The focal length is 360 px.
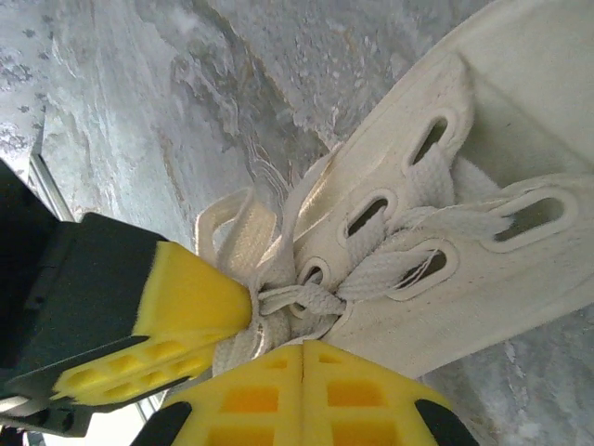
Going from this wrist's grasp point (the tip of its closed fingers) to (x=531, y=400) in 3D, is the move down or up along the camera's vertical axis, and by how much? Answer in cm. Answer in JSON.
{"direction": "down", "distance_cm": 3.6}

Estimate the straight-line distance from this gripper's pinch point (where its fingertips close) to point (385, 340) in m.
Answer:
0.031

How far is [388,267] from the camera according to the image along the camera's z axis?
0.106m

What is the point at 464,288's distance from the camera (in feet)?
0.329

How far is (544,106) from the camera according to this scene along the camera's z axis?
92 millimetres

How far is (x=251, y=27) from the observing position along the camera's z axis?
0.756ft

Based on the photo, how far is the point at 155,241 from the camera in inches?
4.83

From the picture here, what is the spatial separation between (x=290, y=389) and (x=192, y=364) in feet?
0.267

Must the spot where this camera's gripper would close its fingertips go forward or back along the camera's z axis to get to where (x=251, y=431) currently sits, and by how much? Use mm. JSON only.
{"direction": "back", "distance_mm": 35}

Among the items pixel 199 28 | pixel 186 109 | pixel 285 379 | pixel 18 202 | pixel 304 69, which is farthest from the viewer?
pixel 186 109

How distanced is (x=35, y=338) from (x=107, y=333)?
0.067 ft

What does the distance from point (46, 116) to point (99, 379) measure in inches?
21.70

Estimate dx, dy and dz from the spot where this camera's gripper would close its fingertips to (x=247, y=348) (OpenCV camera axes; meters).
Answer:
(-0.019, 0.008, 0.031)

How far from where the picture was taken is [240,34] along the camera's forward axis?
0.238 metres

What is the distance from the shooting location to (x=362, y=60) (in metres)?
0.181

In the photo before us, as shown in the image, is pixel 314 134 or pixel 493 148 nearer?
pixel 493 148

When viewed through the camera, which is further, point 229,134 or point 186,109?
point 186,109

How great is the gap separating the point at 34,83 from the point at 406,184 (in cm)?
65.2

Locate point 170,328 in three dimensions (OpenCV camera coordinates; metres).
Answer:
(-0.039, 0.032, 0.109)

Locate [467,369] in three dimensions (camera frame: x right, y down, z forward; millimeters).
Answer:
(75, 65, 160)

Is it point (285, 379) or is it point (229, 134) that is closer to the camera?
point (285, 379)

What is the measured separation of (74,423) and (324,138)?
17.5 centimetres

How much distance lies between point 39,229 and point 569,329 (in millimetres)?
198

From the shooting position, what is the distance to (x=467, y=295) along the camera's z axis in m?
0.101

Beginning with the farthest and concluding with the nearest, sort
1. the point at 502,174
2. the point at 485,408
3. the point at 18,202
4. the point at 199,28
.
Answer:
the point at 199,28
the point at 485,408
the point at 18,202
the point at 502,174

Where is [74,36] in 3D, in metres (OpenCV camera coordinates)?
(-0.268, -0.224, 0.430)

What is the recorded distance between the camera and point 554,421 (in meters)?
0.140
